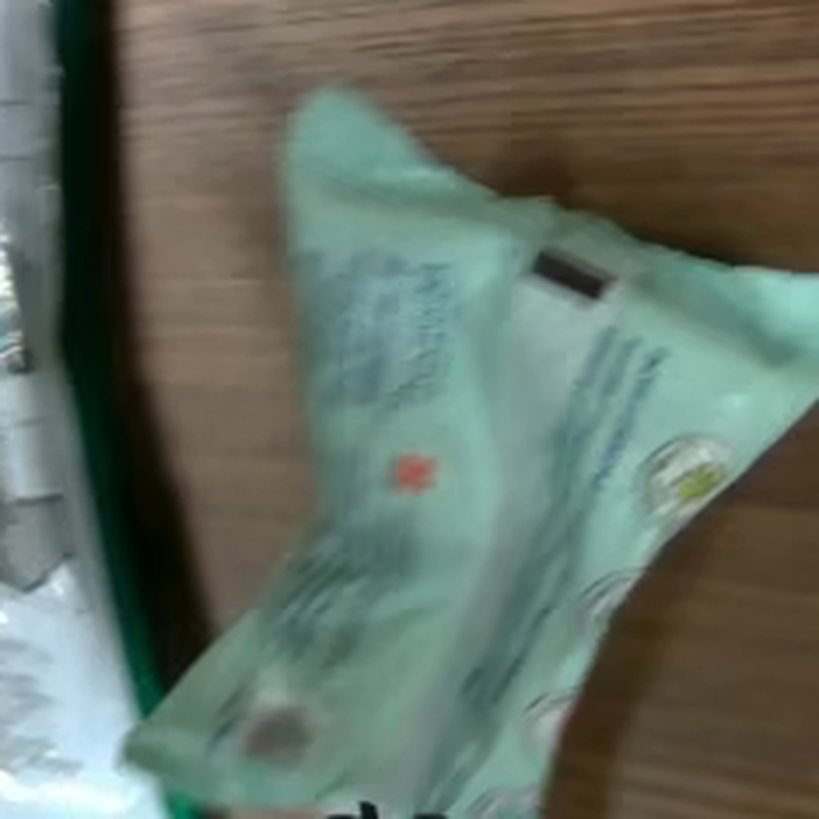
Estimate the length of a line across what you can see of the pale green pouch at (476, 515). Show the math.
Actual size: about 9.1 cm
Edge pixels: (375, 800), (585, 214)
Size in pixels = sqrt((585 - 375)^2 + (800 - 214)^2) = 622 px
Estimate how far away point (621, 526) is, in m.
0.142
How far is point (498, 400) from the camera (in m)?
0.151
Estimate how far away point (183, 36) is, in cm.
19.6
